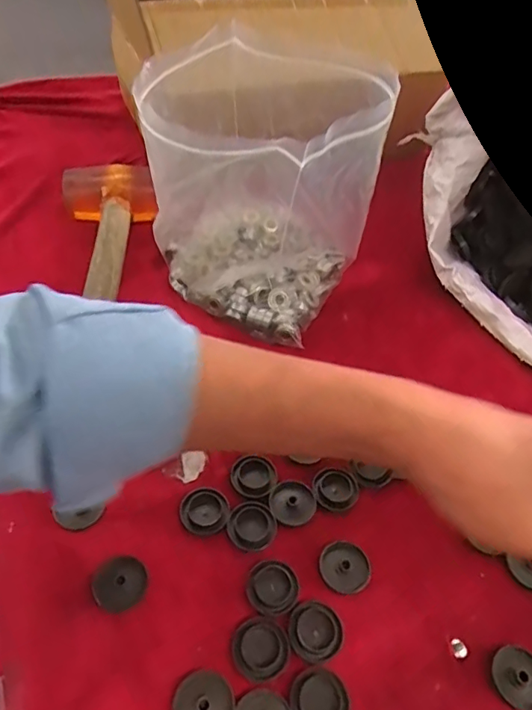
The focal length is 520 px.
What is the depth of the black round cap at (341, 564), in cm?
33.9
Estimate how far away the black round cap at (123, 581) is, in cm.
32.0
